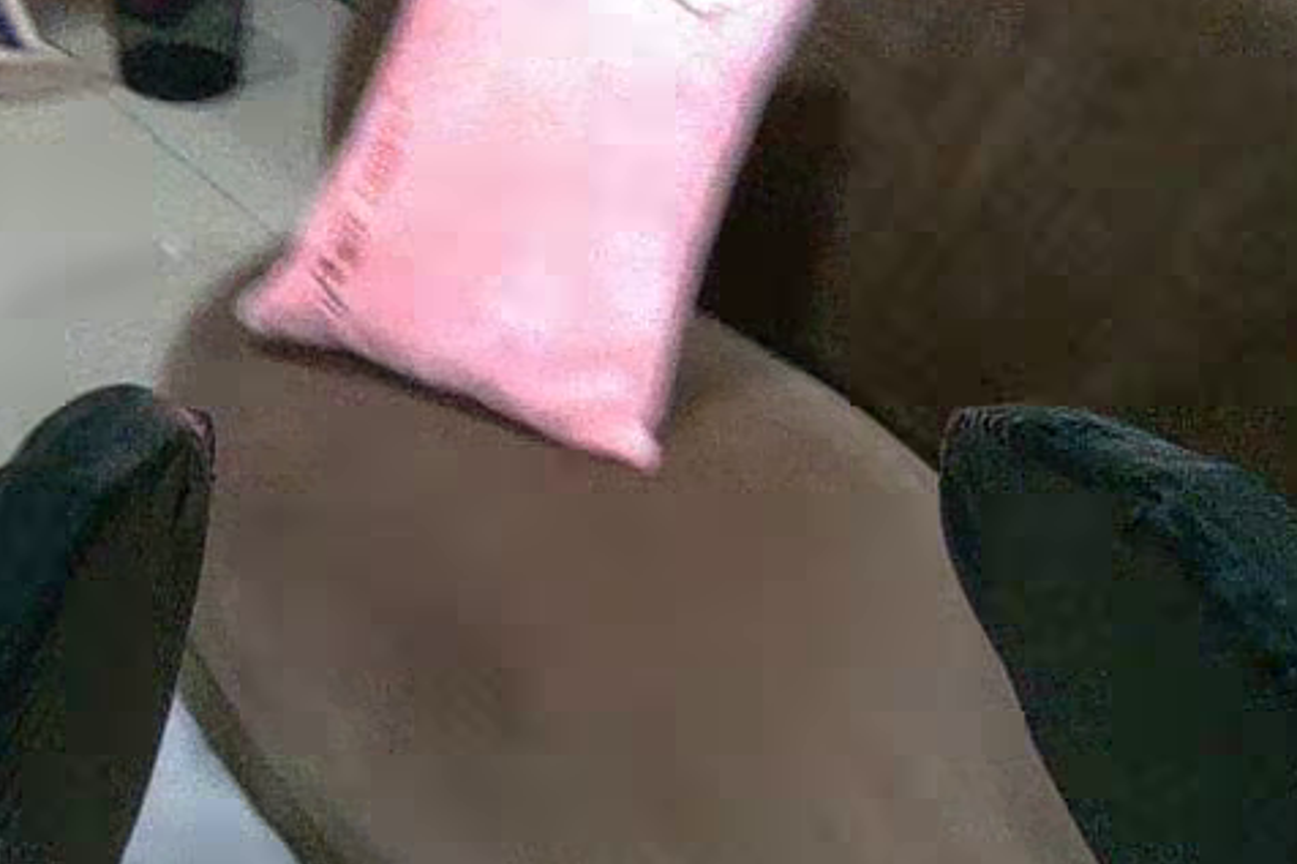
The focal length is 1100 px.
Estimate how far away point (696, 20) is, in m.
0.66
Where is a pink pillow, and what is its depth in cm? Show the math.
Position in the image: (546, 162)
Edge pixels: (382, 56), (728, 189)
Apparent size = √((728 − 382)² + (189 − 56)²) = 371 px
Physical size ≈ 23.6 cm
Depth = focal length × physical size ÷ apparent size = 1100 × 23.6 ÷ 371 = 70.0 cm
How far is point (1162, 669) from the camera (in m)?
0.07
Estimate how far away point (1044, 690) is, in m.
0.09
